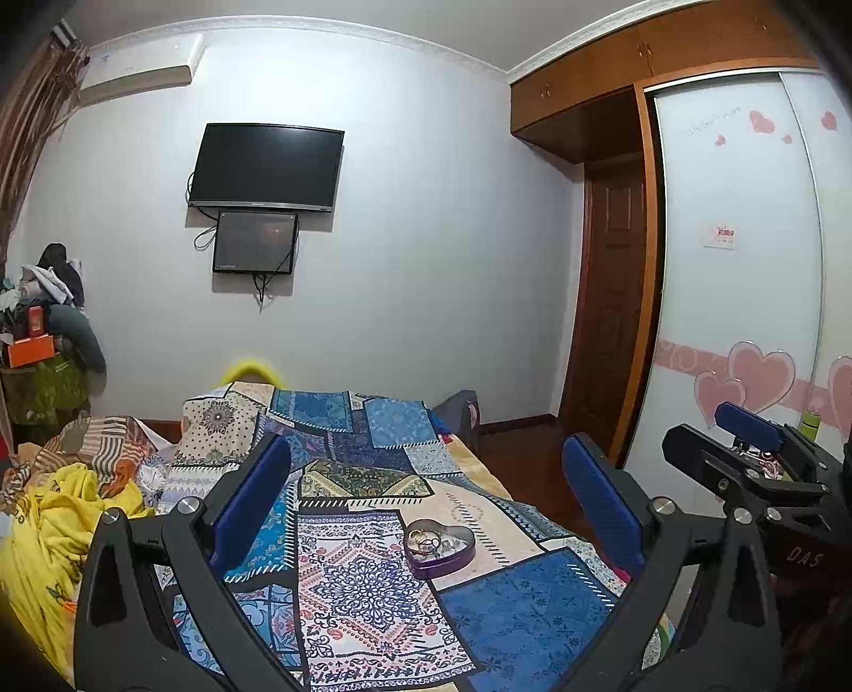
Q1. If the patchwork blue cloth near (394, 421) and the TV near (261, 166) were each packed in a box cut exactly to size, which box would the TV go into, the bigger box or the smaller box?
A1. the bigger box

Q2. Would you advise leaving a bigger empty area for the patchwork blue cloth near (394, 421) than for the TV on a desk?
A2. no

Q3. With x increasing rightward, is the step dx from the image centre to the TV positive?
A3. no

